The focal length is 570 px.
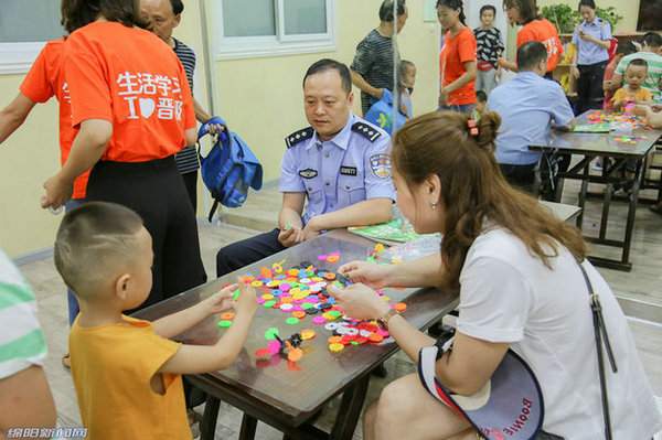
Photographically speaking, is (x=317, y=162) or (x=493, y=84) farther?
(x=493, y=84)

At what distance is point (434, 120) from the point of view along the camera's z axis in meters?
1.25

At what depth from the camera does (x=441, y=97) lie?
3.81 meters

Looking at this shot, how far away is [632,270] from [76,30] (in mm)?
3221

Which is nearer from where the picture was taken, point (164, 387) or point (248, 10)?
point (164, 387)

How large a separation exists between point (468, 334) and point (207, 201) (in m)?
3.68

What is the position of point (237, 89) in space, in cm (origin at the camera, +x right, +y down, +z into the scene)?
(-74, -103, 452)

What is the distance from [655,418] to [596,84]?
14.2ft

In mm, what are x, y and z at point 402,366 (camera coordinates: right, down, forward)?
(306, 631, 2465)

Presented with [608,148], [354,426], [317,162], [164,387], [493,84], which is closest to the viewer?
[164,387]

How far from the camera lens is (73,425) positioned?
2.10 meters

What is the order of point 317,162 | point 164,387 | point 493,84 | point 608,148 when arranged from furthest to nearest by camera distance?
point 493,84, point 608,148, point 317,162, point 164,387

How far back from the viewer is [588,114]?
4.43 meters

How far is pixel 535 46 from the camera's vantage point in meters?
3.59

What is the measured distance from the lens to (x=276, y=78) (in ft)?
15.1

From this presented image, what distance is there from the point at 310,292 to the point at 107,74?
2.93ft

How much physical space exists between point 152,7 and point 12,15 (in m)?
1.46

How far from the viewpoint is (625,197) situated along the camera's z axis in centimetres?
481

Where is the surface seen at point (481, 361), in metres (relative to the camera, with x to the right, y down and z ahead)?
(0.30, 0.28, 1.15)

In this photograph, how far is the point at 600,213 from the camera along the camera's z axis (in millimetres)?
4508

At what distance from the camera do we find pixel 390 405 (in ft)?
4.31

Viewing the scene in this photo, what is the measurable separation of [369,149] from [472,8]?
1.86 m

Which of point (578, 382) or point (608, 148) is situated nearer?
point (578, 382)
